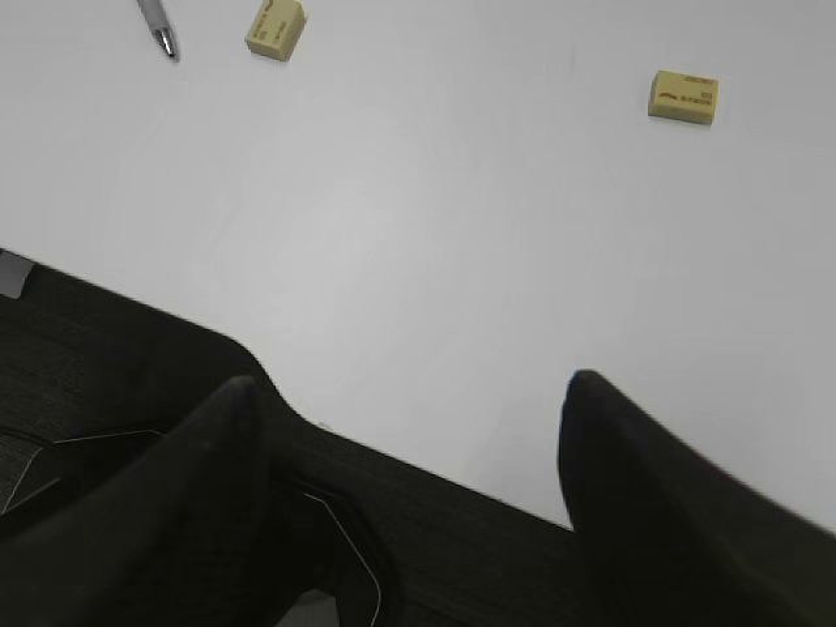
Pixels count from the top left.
Forward gap along the tool axis between gripper tips and the eraser at [681, 97], in millimetres? Answer: 245
Sideways and up-down adjustment to point the claw at the eraser at [681, 97], in millimetres? Answer: right by 145, up by 25
How far does the hand need to go straight ahead to be even with the pen, in millimetres? Answer: 293
